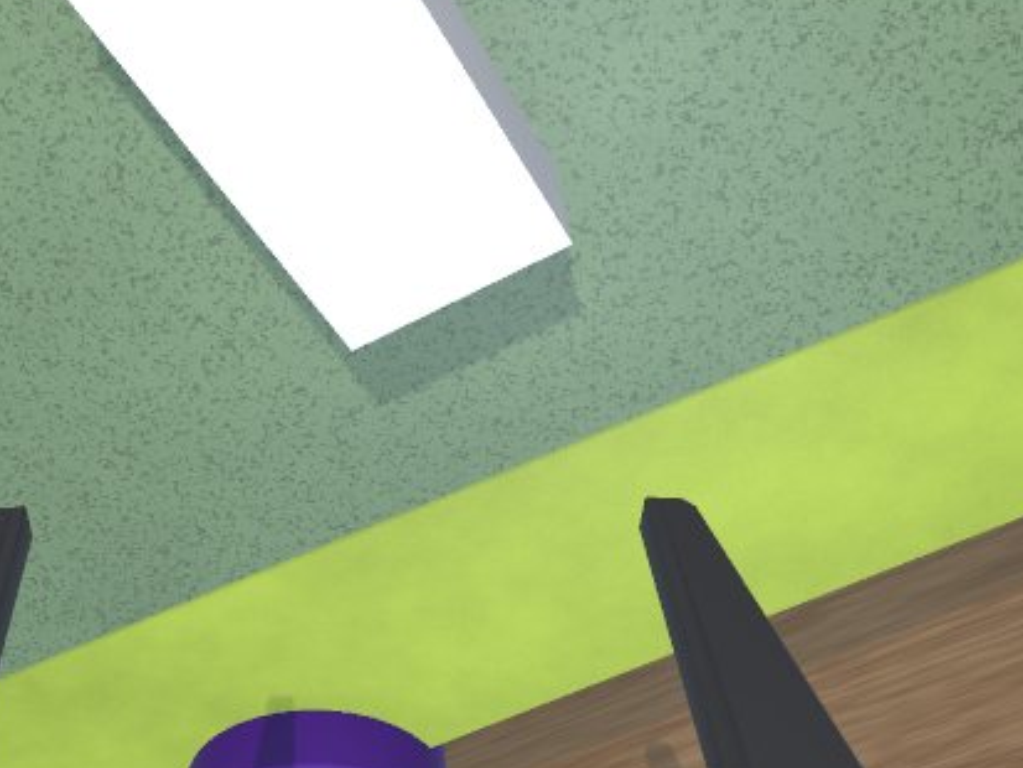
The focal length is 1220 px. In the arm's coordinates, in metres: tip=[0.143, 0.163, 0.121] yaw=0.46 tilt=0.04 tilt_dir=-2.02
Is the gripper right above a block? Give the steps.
Block: pixel (318, 87)
Where the gripper would land: (348, 140)
Gap right in the image: about -0.005 m
Gap up in the image: about 0.010 m
Image right, in the arm's axes = (cos(yaw), sin(yaw)) = (cos(0.46), sin(0.46)) = (0.896, 0.444)
Image up, in the arm's axes = (-sin(yaw), cos(yaw)) = (-0.444, 0.896)
Move = gap right * image right + gap up * image up = -0.005 * (0.896, 0.444) + 0.010 * (-0.444, 0.896) = (-0.009, 0.007) m
Target = tip + move = (0.143, 0.163) + (-0.009, 0.007) = (0.134, 0.170) m
Length of the move = sqrt((-0.009)^2 + 0.007^2) = 0.011 m
Lined up (within 0.02 m)? 0.011 < 0.02, so yes
